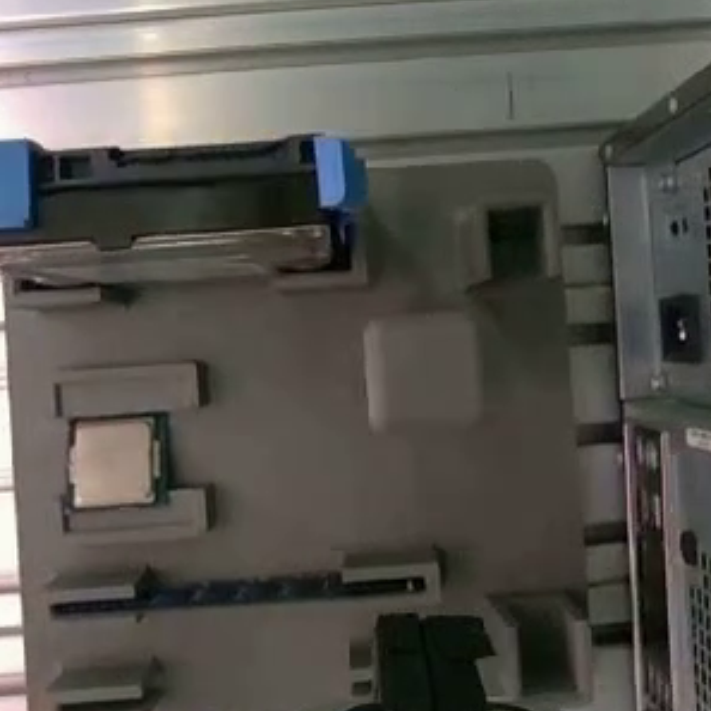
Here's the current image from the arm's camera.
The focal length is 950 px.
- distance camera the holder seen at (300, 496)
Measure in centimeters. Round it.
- approx. 37 centimeters
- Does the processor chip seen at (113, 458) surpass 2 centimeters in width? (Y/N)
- Y
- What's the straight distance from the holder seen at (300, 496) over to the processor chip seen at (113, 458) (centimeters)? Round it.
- approx. 7 centimeters
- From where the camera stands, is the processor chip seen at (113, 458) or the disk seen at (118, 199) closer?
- the disk
